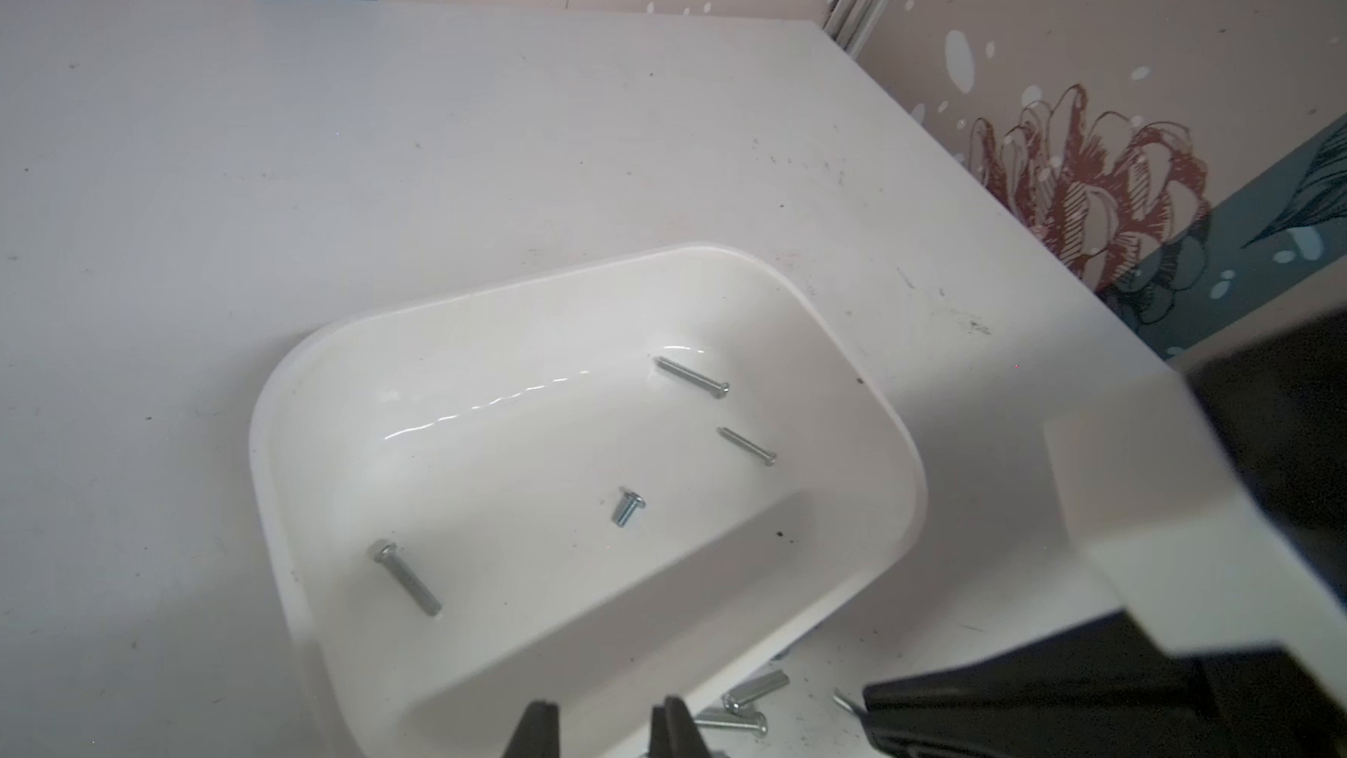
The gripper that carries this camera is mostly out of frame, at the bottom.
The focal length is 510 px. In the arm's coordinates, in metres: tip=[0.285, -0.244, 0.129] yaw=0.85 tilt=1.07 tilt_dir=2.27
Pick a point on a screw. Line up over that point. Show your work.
Screw: pixel (670, 366)
Where the gripper would land: (525, 752)
Error right in the picture ≈ 0.068 m
Error up in the picture ≈ 0.182 m
Picture right, in the arm's axes = (cos(yaw), sin(yaw)) = (cos(0.85), sin(0.85)) = (0.660, 0.751)
Picture up, in the arm's axes = (-sin(yaw), cos(yaw)) = (-0.751, 0.660)
Move = error right × picture right + error up × picture up = 0.068 × (0.660, 0.751) + 0.182 × (-0.751, 0.660) = (-0.092, 0.171) m
Target = tip + move = (0.285, -0.244) + (-0.092, 0.171) = (0.193, -0.073) m
Length of the move = √((-0.092)² + 0.171²) = 0.194 m
Lined up to begin with (within 0.02 m)? 0.194 ≥ 0.02, so no
